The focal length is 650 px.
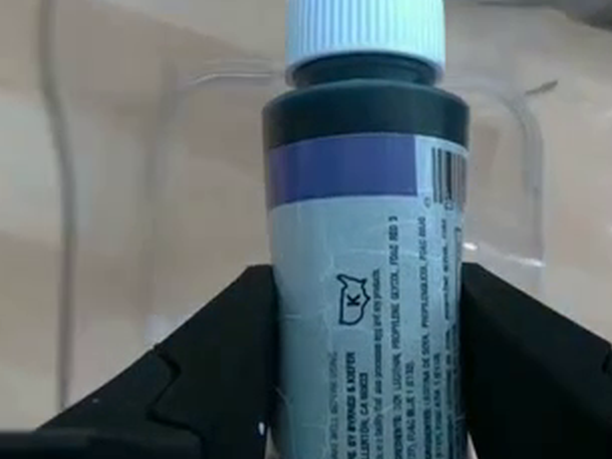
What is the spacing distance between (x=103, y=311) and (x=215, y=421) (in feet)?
0.59

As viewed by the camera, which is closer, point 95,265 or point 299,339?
point 299,339

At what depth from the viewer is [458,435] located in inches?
3.64

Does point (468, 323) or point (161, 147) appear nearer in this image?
point (468, 323)

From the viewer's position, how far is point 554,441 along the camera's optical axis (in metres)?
0.07

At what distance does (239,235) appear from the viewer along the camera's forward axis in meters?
0.24

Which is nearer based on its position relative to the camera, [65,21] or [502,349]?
[502,349]

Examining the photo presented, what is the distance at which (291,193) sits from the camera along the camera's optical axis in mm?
95

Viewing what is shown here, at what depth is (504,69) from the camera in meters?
0.25

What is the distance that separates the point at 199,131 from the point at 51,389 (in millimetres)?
103

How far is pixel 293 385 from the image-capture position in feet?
0.30

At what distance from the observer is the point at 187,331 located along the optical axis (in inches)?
3.15

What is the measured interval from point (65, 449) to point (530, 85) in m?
0.25

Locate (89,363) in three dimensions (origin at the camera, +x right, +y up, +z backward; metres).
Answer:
(-0.075, -0.046, -0.230)

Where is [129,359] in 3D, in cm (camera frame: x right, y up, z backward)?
(-6.2, -4.5, -23.2)

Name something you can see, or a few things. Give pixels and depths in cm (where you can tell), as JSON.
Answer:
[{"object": "clear plastic container", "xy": [602, 165]}, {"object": "purple-tipped bottle", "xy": [358, 265], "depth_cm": 8.9}]

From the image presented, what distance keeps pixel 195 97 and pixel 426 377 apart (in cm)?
16.7

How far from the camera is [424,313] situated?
0.294 feet
